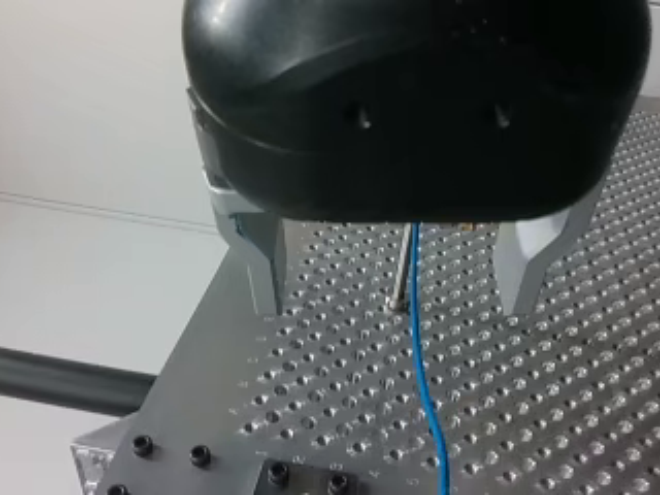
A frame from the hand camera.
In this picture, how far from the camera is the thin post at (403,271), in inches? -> 16.6
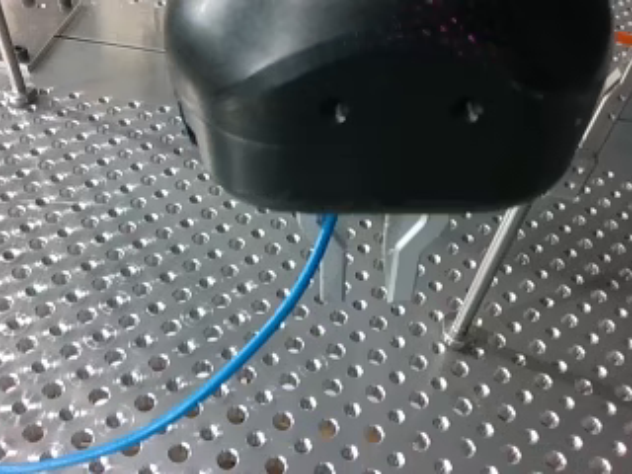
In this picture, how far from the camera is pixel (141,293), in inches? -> 12.1
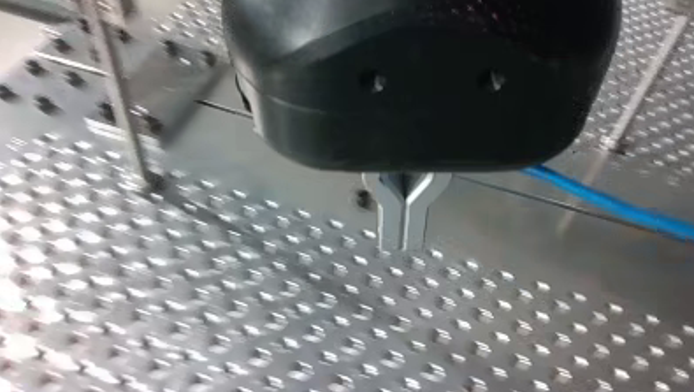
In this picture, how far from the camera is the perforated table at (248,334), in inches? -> 10.2
